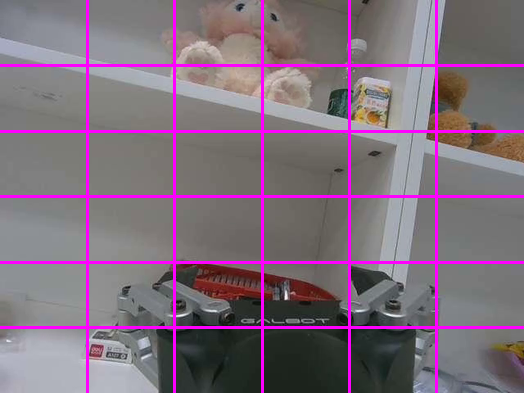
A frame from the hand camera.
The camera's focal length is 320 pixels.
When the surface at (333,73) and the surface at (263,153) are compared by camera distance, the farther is the surface at (333,73).
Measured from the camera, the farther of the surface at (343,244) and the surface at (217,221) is the surface at (217,221).
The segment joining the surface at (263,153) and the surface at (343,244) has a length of 0.203 meters.
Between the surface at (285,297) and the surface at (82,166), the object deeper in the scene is the surface at (82,166).
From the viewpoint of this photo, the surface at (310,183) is 0.624 meters away.
